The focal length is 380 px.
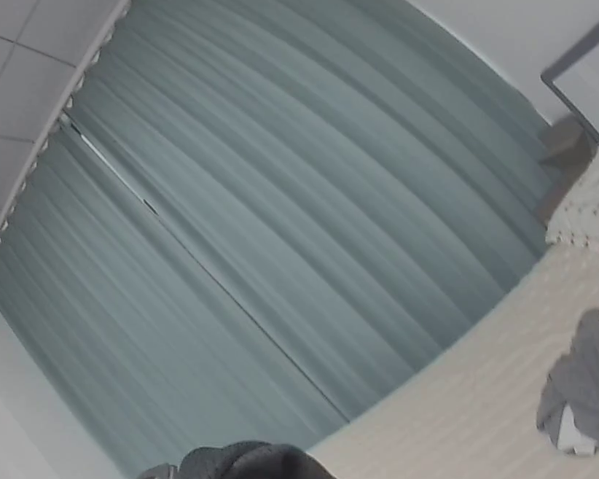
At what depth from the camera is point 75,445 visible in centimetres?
211.8

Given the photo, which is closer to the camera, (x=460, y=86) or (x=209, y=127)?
(x=460, y=86)

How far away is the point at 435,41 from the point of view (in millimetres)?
1755

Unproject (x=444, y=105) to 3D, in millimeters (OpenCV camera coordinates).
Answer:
(696, -614, 1769)

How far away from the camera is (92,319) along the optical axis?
2.191m

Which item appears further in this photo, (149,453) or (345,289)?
(149,453)

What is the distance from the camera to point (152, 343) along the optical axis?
2106 mm

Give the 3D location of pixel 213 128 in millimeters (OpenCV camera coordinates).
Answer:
(-434, -598, 1967)

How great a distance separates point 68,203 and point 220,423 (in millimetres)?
1734

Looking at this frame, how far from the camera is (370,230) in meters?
1.862

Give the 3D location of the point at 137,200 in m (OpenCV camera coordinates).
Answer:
(-0.933, -0.245, 2.075)

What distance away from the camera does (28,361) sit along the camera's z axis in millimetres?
2279

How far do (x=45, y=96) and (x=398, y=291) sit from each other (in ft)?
7.712

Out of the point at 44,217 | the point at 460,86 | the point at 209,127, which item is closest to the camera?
the point at 460,86

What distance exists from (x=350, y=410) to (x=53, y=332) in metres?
2.079

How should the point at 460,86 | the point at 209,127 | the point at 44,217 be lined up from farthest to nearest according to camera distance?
1. the point at 44,217
2. the point at 209,127
3. the point at 460,86

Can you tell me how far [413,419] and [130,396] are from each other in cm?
179.8

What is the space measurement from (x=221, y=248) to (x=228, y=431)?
1.075m

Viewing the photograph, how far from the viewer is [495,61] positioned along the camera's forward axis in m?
1.665

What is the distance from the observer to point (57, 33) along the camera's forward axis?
68.28 inches

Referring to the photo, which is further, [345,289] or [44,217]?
[44,217]

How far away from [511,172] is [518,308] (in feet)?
2.316

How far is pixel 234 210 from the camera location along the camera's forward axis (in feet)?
6.478
